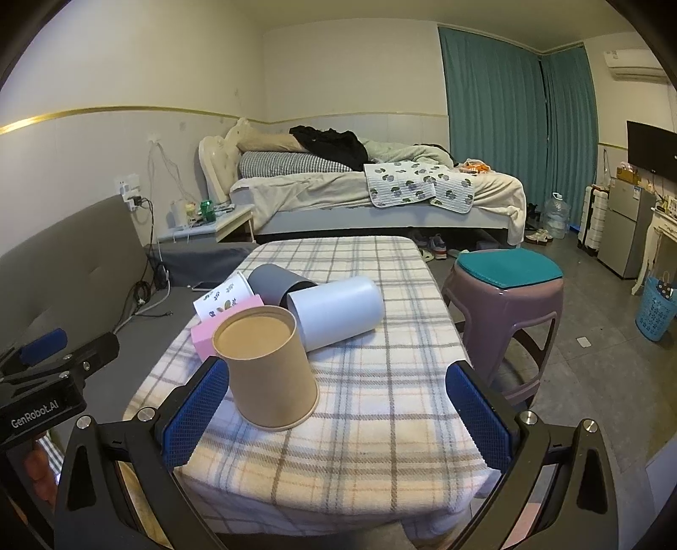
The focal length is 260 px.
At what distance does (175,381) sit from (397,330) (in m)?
0.29

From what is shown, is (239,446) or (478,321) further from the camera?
(478,321)

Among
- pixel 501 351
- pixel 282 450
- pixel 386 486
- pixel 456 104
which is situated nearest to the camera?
pixel 386 486

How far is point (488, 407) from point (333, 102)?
313.0 centimetres

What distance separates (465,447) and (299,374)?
15.9 centimetres

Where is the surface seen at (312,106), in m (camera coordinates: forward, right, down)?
(2.442, -0.288, -2.006)

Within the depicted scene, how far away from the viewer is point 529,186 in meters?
2.61

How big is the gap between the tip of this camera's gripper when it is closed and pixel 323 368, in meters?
0.16

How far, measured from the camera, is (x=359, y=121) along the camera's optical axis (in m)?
2.51

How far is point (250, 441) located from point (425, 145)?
2038mm

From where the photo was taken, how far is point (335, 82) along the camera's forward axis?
2.29 meters

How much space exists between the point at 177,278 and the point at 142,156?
26.96 inches

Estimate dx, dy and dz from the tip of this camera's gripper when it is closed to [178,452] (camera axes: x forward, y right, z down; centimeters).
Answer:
(-7.2, -5.1, 1.6)

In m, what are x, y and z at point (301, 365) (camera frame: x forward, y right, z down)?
(0.212, -0.031, 0.068)

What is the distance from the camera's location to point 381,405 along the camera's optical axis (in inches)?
8.94

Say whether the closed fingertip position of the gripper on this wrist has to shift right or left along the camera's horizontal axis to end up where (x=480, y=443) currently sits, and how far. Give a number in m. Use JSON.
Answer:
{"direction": "right", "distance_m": 0.047}

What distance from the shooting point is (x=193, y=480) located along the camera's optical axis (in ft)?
0.50

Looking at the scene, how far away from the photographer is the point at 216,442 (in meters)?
0.19

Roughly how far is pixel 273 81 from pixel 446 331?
323.3 centimetres

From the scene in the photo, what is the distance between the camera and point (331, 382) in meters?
0.26

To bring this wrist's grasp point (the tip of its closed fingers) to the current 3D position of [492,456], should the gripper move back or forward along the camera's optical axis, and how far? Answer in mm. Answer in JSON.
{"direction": "back", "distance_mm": 71}

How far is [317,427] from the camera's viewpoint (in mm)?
211

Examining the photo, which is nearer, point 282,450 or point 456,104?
point 282,450

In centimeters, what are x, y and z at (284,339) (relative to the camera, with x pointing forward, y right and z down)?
(20.1, -4.3, 4.4)

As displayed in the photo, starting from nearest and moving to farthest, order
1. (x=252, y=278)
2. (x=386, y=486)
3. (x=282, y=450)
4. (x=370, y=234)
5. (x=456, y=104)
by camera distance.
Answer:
(x=386, y=486) < (x=282, y=450) < (x=252, y=278) < (x=370, y=234) < (x=456, y=104)

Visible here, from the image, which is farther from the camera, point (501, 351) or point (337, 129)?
point (337, 129)

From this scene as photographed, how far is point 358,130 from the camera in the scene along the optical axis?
2.56m
